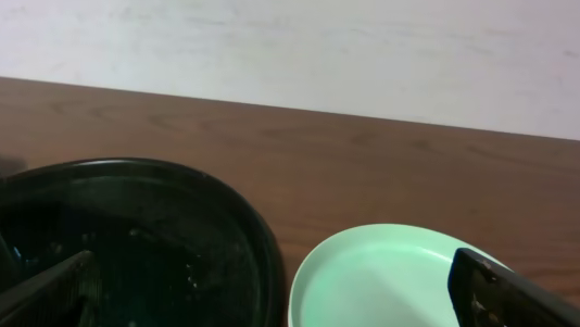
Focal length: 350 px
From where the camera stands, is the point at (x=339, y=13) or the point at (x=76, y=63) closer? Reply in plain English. Of the two, the point at (x=339, y=13) and the point at (x=76, y=63), the one nearest the camera is the point at (x=339, y=13).
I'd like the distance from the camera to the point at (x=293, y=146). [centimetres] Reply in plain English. From the viewpoint of this photo, the point at (x=293, y=146) is 50.9 cm away.
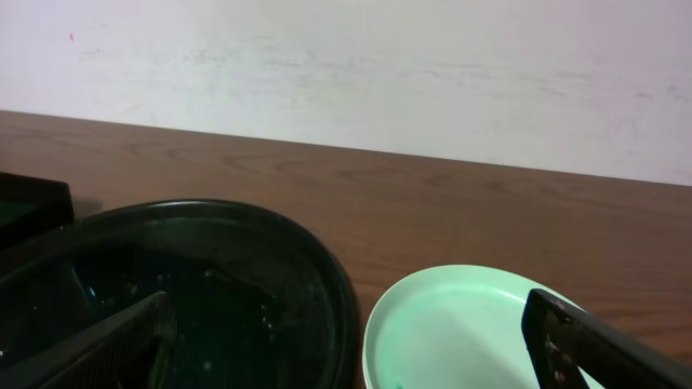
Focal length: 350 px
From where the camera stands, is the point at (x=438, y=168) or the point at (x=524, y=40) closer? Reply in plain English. Of the two, the point at (x=438, y=168) and the point at (x=524, y=40), the one nearest the camera is the point at (x=524, y=40).
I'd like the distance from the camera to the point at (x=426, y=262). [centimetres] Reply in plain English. From the viewpoint of this photo, the point at (x=426, y=262) is 37.1 cm away.
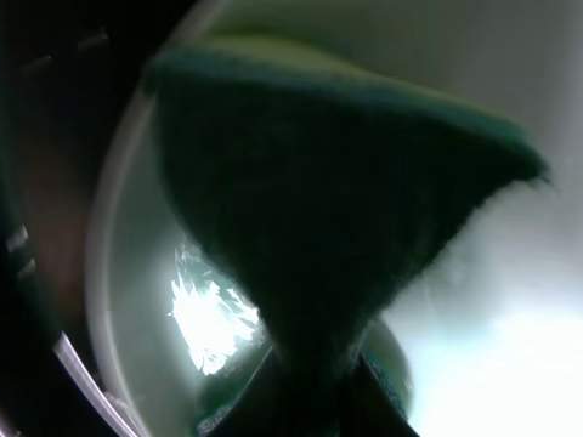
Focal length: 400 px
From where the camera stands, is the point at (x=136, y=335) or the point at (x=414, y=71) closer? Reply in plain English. Of the two, the point at (x=136, y=335) and the point at (x=414, y=71), the one nearest the camera is the point at (x=414, y=71).
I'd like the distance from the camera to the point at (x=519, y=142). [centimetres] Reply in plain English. From the viewpoint of this photo, the point at (x=519, y=142) is 9.4 cm away.
